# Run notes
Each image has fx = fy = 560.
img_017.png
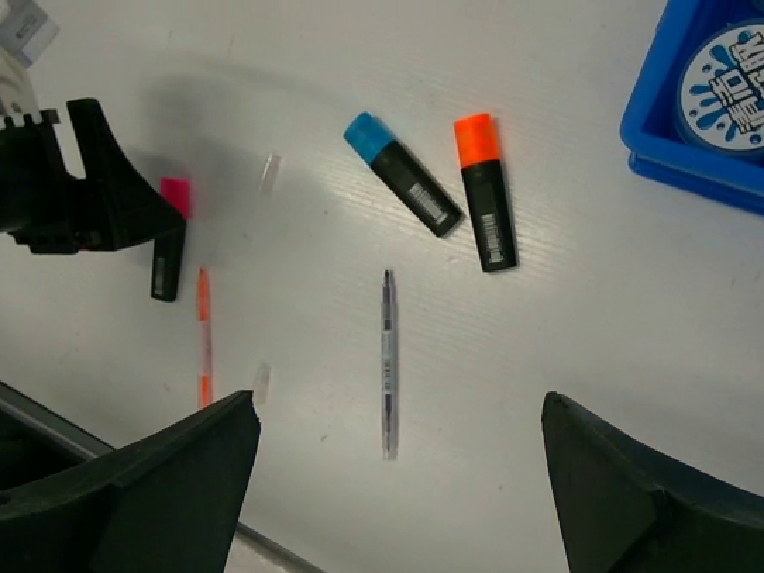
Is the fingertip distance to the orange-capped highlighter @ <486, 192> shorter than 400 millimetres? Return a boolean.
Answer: True
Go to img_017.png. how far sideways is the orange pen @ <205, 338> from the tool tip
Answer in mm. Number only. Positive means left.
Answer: +182
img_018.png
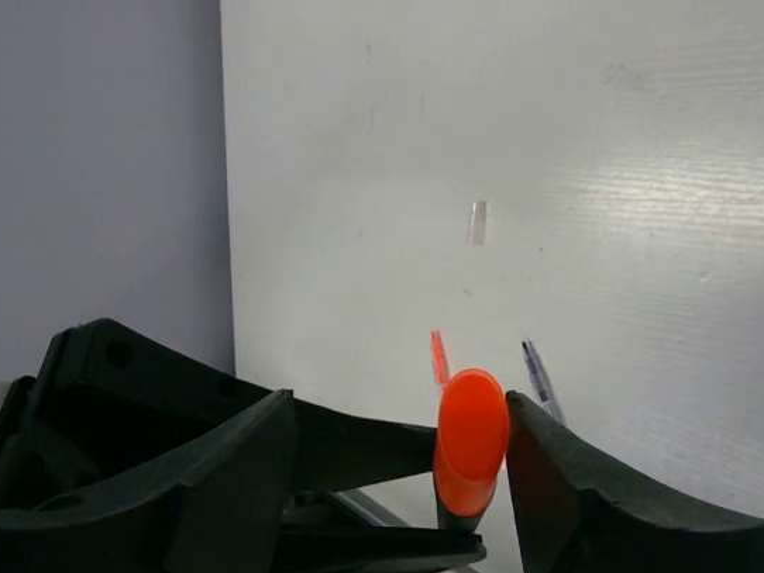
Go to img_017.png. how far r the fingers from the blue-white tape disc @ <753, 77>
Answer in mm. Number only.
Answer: 244
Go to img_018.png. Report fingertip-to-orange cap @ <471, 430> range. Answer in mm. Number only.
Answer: 33
